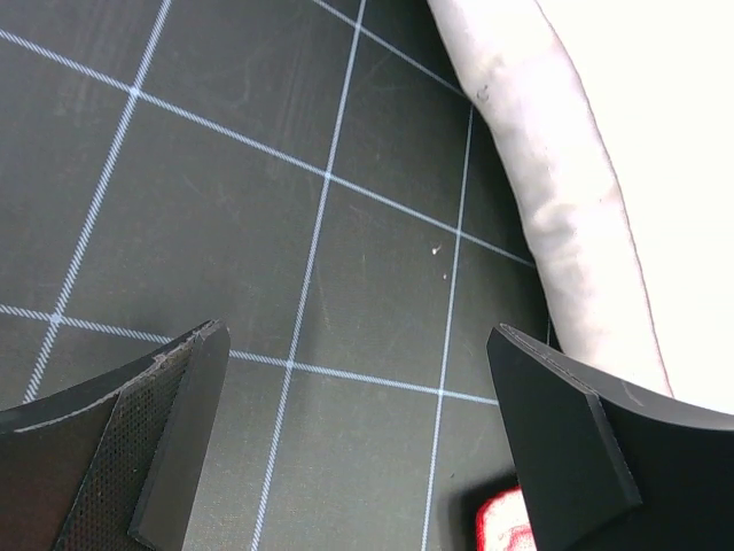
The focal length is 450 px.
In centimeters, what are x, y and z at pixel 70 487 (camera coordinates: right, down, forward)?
(-4.6, 3.3, 6.9)

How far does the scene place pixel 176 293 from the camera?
20.6cm

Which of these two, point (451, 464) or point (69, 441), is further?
point (451, 464)

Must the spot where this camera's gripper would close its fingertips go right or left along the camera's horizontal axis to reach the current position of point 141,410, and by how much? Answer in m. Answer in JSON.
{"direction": "left", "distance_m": 0.043}

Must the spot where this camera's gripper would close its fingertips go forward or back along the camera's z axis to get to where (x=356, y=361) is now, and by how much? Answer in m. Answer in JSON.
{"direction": "forward", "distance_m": 0.103}

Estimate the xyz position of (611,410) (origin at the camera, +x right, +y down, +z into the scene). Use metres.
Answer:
(0.042, 0.023, 0.077)

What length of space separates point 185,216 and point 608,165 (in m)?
0.235

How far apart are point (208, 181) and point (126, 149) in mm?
38

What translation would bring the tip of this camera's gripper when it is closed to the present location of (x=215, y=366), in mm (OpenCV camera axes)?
(-43, 9, -13)

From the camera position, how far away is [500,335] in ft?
0.452

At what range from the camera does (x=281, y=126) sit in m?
0.248

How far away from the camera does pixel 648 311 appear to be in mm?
264

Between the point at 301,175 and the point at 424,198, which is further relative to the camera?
the point at 424,198

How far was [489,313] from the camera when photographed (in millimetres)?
318

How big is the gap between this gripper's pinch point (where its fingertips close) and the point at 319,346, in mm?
97

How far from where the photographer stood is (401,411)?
10.44 inches

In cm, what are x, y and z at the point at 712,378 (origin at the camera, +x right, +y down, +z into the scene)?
(20.8, 6.1, 26.9)

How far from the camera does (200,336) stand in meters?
0.127

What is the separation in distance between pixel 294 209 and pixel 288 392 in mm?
97

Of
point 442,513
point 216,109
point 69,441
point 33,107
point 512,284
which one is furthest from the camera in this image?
point 512,284

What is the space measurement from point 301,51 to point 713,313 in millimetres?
298

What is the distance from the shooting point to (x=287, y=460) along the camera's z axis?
22.3 centimetres

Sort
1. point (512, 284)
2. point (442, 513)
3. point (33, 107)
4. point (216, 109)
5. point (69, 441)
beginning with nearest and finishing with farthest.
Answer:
point (69, 441) → point (33, 107) → point (216, 109) → point (442, 513) → point (512, 284)

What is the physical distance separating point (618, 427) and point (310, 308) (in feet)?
0.599

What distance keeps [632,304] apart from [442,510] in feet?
0.551

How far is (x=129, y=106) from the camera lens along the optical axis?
20.6 cm

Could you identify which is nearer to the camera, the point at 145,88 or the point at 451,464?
the point at 145,88
